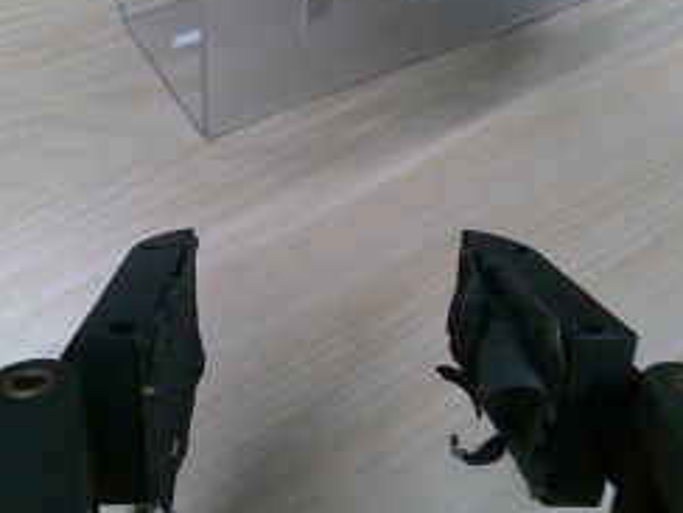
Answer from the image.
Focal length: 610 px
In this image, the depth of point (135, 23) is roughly 201 mm.
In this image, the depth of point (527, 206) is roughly 187 mm.
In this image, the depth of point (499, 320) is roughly 93 mm.
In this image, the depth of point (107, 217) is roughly 160 mm.
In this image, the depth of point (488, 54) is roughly 222 mm.
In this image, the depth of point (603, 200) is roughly 193 mm.
